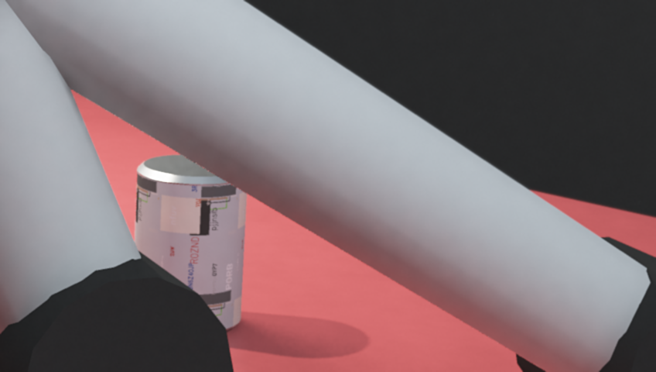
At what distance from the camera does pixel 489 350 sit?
48.04 inches

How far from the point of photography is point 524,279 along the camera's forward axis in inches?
34.03

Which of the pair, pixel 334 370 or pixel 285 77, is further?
pixel 334 370

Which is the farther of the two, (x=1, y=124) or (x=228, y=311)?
(x=228, y=311)

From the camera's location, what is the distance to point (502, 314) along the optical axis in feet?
2.87

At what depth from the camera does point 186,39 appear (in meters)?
0.76

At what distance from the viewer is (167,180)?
118.2 cm

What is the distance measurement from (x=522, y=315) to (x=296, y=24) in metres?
3.66

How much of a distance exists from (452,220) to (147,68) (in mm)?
170

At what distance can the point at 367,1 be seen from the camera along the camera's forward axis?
14.464 ft

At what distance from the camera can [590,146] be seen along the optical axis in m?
4.24

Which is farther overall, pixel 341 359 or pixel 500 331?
pixel 341 359

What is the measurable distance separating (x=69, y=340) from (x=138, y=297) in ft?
0.11

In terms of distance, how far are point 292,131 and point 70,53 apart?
0.11 meters

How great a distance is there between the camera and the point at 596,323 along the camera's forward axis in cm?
89.1

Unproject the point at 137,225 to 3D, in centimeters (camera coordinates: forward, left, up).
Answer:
(121.0, 12.7, -2.6)

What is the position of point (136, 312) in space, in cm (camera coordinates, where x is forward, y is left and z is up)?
(75.6, 8.0, -5.3)
